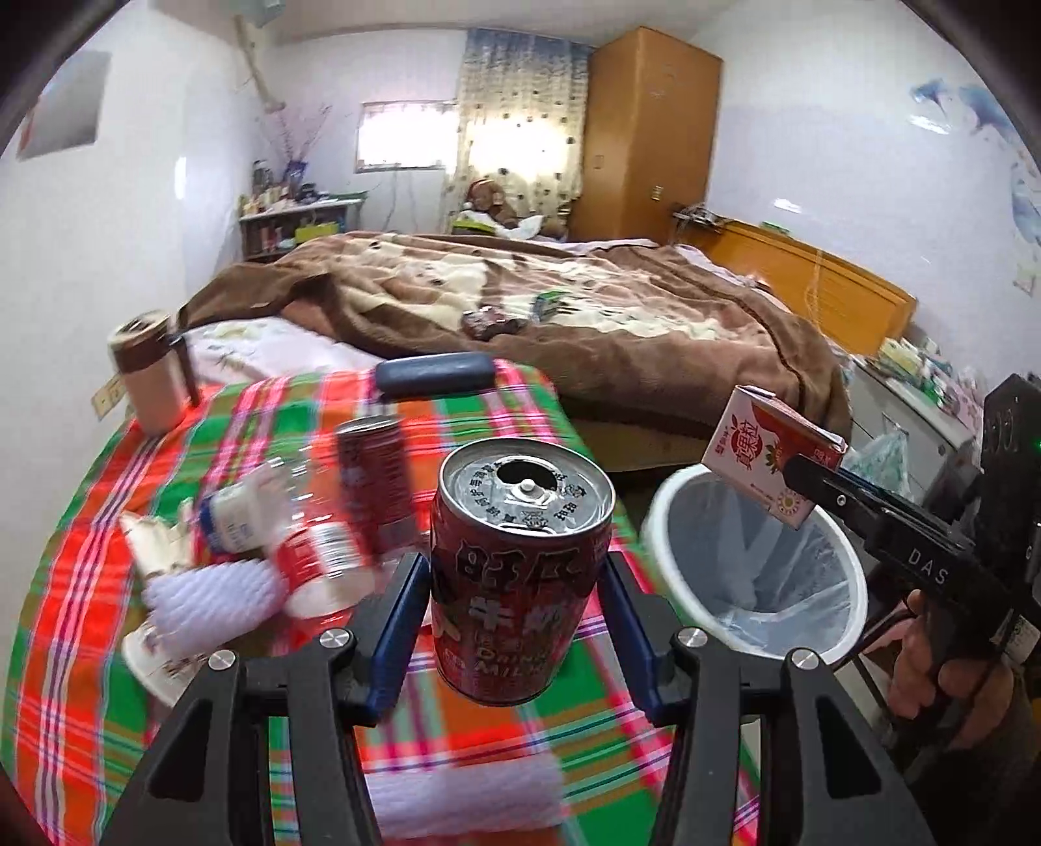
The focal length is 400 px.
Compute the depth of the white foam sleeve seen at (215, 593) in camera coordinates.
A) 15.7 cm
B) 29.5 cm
A)
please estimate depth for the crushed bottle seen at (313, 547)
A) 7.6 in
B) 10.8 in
A)
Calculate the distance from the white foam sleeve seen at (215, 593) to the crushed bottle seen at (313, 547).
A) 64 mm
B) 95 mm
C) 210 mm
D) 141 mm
A)
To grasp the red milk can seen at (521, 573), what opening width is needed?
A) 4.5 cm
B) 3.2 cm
A)
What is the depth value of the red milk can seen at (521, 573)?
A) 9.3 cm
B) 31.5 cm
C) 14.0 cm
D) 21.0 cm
A)
